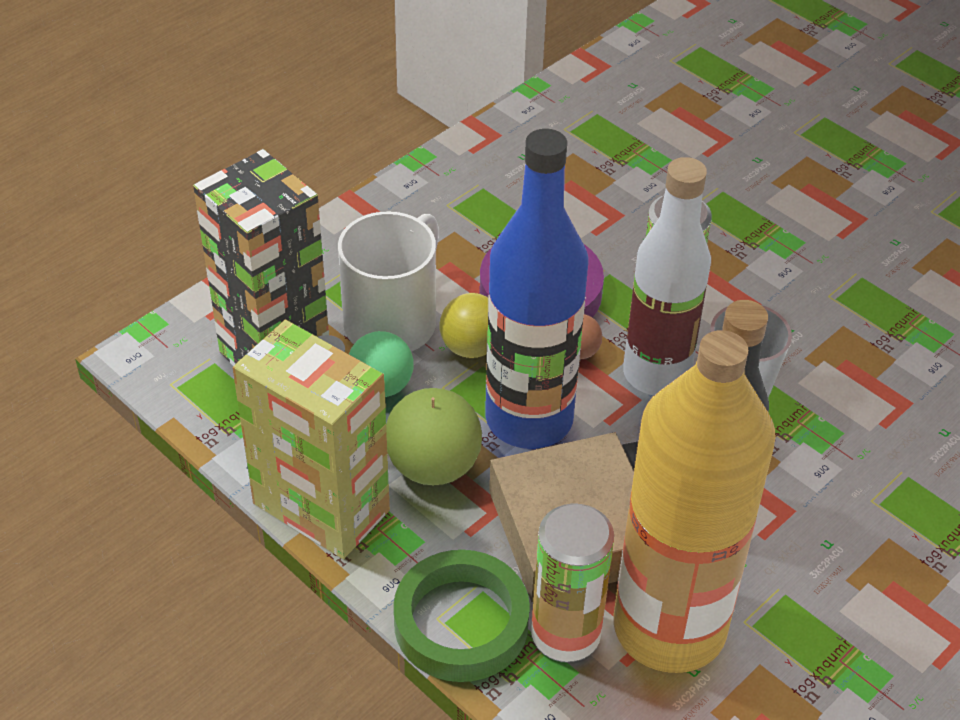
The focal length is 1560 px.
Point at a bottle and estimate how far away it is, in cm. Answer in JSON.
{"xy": [536, 307], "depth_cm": 118.6}
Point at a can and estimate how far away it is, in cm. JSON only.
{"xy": [571, 581], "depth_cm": 109.1}
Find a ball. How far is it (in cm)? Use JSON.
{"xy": [386, 358], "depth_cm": 130.8}
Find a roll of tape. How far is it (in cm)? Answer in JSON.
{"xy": [454, 658], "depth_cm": 114.6}
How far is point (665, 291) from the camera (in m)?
1.26
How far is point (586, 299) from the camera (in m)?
1.40
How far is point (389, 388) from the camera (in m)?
1.32
